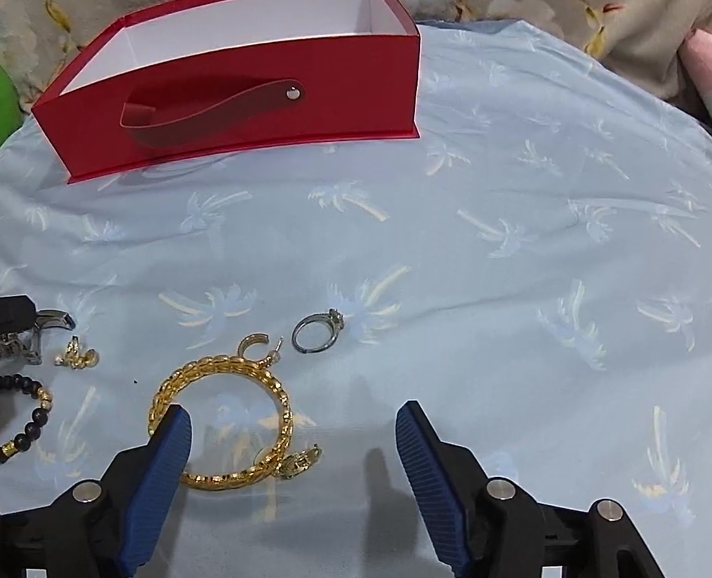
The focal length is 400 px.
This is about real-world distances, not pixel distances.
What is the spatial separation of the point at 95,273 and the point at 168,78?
0.156 metres

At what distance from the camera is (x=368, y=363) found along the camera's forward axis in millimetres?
166

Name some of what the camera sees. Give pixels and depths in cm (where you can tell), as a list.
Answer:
- silver ring (318, 331)
- gold earring (257, 345): 17.2 cm
- gold chain bracelet (229, 416)

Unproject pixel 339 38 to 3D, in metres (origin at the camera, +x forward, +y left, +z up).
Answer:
(0.239, 0.005, 0.175)

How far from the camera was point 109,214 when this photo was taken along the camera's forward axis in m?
0.251

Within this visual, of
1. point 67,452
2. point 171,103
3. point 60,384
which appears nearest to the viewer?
point 67,452

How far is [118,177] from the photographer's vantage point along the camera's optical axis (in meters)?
0.292

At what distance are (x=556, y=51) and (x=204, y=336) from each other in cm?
54.9

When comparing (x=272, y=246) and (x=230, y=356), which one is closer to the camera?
(x=230, y=356)

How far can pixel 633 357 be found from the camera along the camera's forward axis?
16.6 centimetres

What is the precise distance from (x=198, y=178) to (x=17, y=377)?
19.1cm

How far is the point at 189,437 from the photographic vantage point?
109mm

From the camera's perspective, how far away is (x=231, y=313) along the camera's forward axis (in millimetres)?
185

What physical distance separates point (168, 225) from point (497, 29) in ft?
1.664

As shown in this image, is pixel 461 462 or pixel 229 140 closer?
pixel 461 462

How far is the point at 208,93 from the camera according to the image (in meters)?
0.262

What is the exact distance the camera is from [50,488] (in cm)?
11.6

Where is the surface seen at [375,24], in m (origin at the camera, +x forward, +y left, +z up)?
(0.410, -0.036, 0.321)
